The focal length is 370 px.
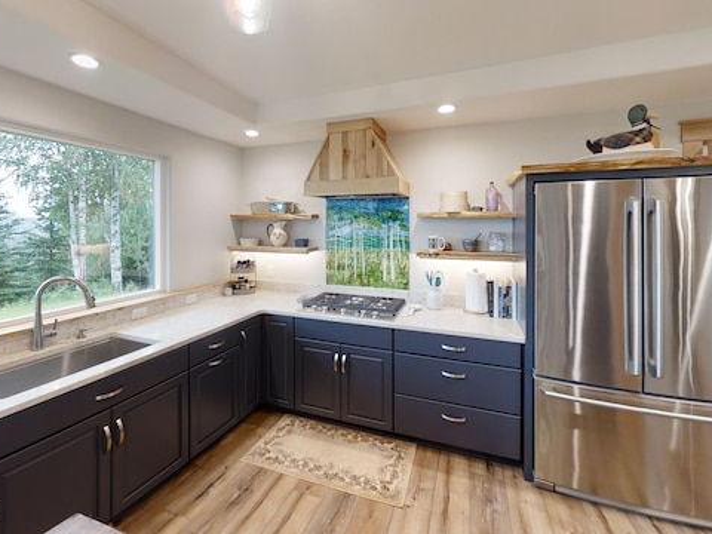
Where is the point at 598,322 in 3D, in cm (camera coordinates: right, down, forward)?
(131, 30, 211)

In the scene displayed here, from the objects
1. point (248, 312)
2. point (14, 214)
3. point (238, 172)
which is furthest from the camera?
point (238, 172)

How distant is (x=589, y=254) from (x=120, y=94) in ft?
9.71

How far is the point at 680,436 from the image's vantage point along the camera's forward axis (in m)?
2.01

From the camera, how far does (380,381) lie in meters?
2.64

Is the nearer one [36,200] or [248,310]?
[36,200]

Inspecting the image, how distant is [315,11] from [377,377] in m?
2.22

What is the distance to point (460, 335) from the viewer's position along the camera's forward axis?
2.45m

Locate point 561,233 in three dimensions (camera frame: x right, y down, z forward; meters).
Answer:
(1.15, -0.19, 2.17)

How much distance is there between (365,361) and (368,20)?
81.5 inches

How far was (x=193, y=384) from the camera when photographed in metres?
2.24

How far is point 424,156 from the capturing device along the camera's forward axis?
318cm

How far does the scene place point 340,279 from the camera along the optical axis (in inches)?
137

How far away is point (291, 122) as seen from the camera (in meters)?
2.90

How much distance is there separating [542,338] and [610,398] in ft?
1.44

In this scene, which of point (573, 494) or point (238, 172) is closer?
point (573, 494)

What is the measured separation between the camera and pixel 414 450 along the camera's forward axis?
2604 millimetres

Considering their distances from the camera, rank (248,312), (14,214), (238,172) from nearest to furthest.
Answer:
(14,214) < (248,312) < (238,172)

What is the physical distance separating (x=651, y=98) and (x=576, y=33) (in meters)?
0.88

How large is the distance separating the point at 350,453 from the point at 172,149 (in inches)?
107

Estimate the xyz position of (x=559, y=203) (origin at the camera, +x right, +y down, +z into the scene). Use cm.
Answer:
(114, -35, 217)

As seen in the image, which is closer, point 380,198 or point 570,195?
point 570,195

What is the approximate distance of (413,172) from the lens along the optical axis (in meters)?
3.21
